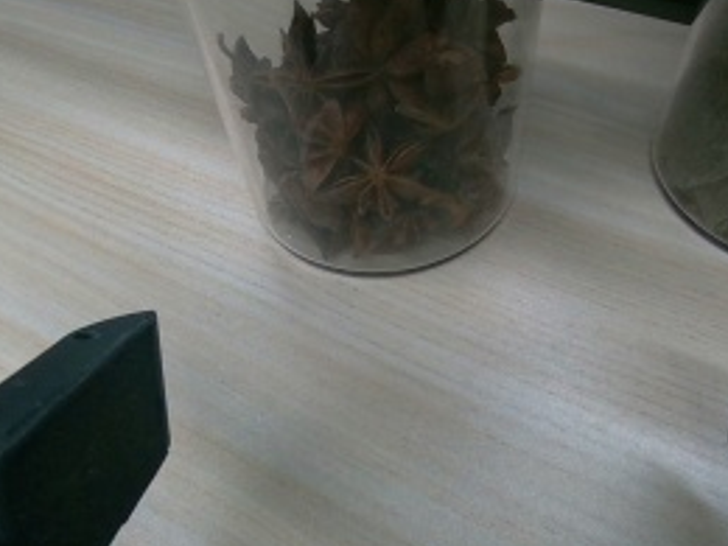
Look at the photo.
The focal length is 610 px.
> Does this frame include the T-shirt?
no
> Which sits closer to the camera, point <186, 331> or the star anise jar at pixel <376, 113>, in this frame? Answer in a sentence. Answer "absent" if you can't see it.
Measured from the camera, the closer of point <186, 331> and the star anise jar at pixel <376, 113> is the star anise jar at pixel <376, 113>.
